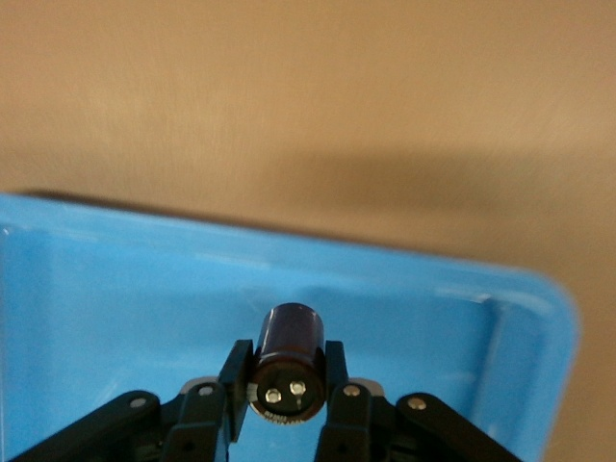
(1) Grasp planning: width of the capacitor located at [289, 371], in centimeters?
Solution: 2.6cm.
